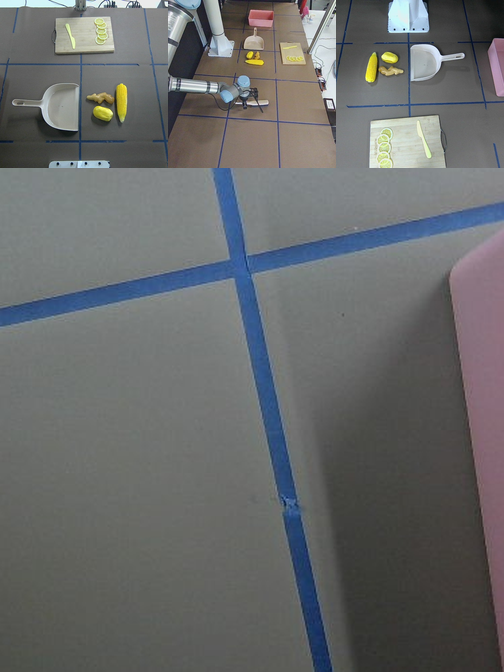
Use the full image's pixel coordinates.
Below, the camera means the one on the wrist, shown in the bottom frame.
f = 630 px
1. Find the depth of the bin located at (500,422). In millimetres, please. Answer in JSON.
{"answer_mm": 310}
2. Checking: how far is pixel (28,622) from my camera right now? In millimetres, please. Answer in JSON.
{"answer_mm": 355}
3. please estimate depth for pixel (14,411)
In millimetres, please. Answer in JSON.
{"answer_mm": 345}
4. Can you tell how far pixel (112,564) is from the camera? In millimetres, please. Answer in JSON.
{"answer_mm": 356}
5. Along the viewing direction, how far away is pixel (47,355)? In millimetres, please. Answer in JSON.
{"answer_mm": 344}
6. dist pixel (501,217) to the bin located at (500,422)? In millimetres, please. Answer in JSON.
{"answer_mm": 124}
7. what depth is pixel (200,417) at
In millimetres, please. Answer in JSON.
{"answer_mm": 352}
